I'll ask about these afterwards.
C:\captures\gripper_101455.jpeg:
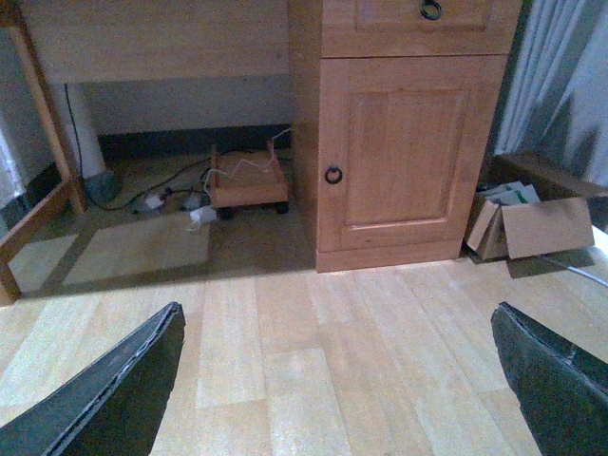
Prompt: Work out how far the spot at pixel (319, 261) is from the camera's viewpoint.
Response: about 1015 mm

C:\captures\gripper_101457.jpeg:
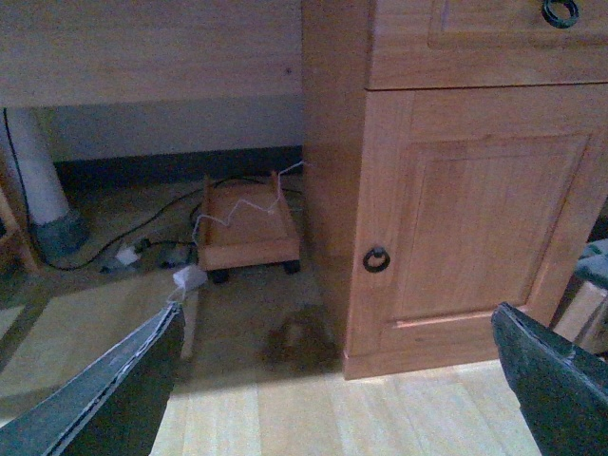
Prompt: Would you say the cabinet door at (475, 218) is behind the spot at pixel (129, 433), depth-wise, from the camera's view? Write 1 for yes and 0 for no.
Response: 1

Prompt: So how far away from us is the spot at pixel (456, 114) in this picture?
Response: about 462 mm

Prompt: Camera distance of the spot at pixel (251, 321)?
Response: about 867 mm

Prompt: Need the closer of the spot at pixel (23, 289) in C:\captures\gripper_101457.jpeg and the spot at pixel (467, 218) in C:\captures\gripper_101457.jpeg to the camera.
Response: the spot at pixel (467, 218) in C:\captures\gripper_101457.jpeg

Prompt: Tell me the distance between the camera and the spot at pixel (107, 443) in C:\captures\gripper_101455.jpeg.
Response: about 69 mm

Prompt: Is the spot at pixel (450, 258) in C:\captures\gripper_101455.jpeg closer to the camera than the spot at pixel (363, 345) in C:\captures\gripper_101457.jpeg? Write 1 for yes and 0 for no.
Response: 0

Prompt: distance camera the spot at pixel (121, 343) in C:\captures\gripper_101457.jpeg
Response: about 82 mm

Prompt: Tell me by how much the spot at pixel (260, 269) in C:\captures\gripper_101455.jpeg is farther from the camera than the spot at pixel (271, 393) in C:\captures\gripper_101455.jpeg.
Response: about 319 mm

